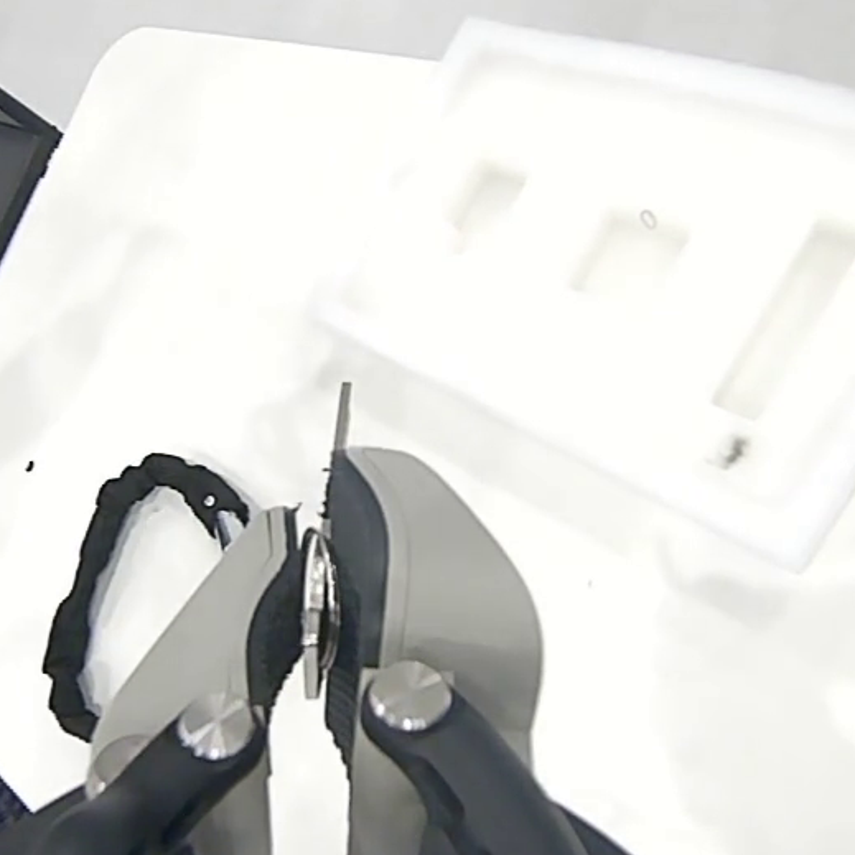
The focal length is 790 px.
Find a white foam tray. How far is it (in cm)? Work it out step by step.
Pixel: (702, 275)
Opposite edges: (566, 452), (765, 71)
Size in pixels = √((765 − 566)² + (452 − 71)²) = 430 px
Physical size ≈ 21.1 cm
Distance = focal length × physical size ÷ size in pixels = 790 × 21.1 ÷ 430 = 38.8 cm
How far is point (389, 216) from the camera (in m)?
0.475
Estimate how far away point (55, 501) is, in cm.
62.6
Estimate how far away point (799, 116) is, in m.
0.365
